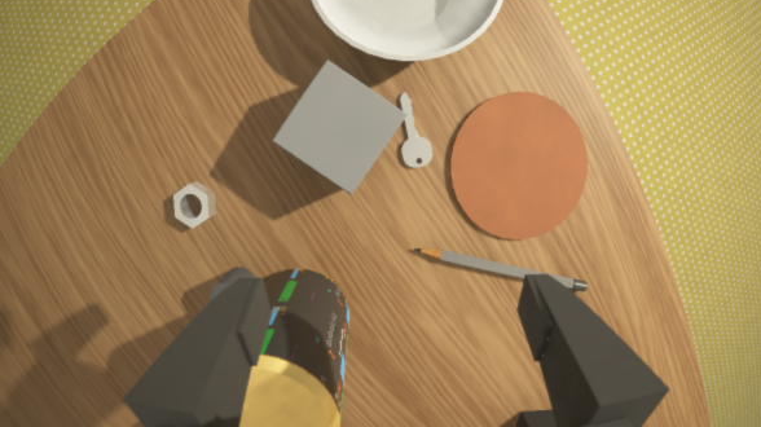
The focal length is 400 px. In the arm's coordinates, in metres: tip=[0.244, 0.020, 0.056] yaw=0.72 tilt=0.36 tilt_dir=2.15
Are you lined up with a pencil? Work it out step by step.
Pencil: pixel (497, 267)
Going straight down, the gripper lands at: (380, 210)
Offset right in the picture ≈ 0.078 m
Offset up in the picture ≈ -0.040 m
Picture right, in the arm's axes = (cos(yaw), sin(yaw)) = (cos(0.72), sin(0.72)) = (0.752, 0.659)
Picture up, in the arm's axes = (-sin(yaw), cos(yaw)) = (-0.659, 0.752)
Move = offset right * picture right + offset up * picture up = 0.078 * (0.752, 0.659) + (-0.040) * (-0.659, 0.752) = (0.085, 0.021) m
Goal = tip + move = (0.244, 0.020) + (0.085, 0.021) = (0.329, 0.041) m
Distance to move = sqrt(0.085^2 + 0.021^2) = 0.088 m
Lined up (within 0.02 m)? 0.088 >= 0.02, so no
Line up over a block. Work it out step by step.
Block: pixel (339, 127)
Going straight down, the gripper lands at: (380, 210)
Offset right in the picture ≈ -0.023 m
Offset up in the picture ≈ 0.053 m
Picture right, in the arm's axes = (cos(yaw), sin(yaw)) = (cos(0.72), sin(0.72)) = (0.752, 0.659)
Picture up, in the arm's axes = (-sin(yaw), cos(yaw)) = (-0.659, 0.752)
Move = offset right * picture right + offset up * picture up = -0.023 * (0.752, 0.659) + 0.053 * (-0.659, 0.752) = (-0.052, 0.025) m
Goal = tip + move = (0.244, 0.020) + (-0.052, 0.025) = (0.192, 0.045) m
Distance to move = sqrt((-0.052)^2 + 0.025^2) = 0.058 m
Already lined up (within 0.02 m)? 0.058 >= 0.02, so no
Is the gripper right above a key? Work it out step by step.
Key: pixel (413, 141)
Going straight down, the gripper lands at: (380, 210)
Offset right in the picture ≈ 0.021 m
Offset up in the picture ≈ 0.045 m
Picture right, in the arm's axes = (cos(yaw), sin(yaw)) = (cos(0.72), sin(0.72)) = (0.752, 0.659)
Picture up, in the arm's axes = (-sin(yaw), cos(yaw)) = (-0.659, 0.752)
Move = offset right * picture right + offset up * picture up = 0.021 * (0.752, 0.659) + 0.045 * (-0.659, 0.752) = (-0.014, 0.048) m
Goal = tip + move = (0.244, 0.020) + (-0.014, 0.048) = (0.230, 0.068) m
Distance to move = sqrt((-0.014)^2 + 0.048^2) = 0.050 m
Lined up (within 0.02 m)? 0.050 >= 0.02, so no
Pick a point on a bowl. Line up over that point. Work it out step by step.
Bowl: pixel (407, 4)
Going straight down, the gripper lands at: (380, 210)
Offset right in the picture ≈ 0.017 m
Offset up in the picture ≈ 0.136 m
Picture right, in the arm's axes = (cos(yaw), sin(yaw)) = (cos(0.72), sin(0.72)) = (0.752, 0.659)
Picture up, in the arm's axes = (-sin(yaw), cos(yaw)) = (-0.659, 0.752)
Move = offset right * picture right + offset up * picture up = 0.017 * (0.752, 0.659) + 0.136 * (-0.659, 0.752) = (-0.077, 0.113) m
Goal = tip + move = (0.244, 0.020) + (-0.077, 0.113) = (0.167, 0.133) m
Distance to move = sqrt((-0.077)^2 + 0.113^2) = 0.137 m
Already lined up (within 0.02 m)? 0.137 >= 0.02, so no
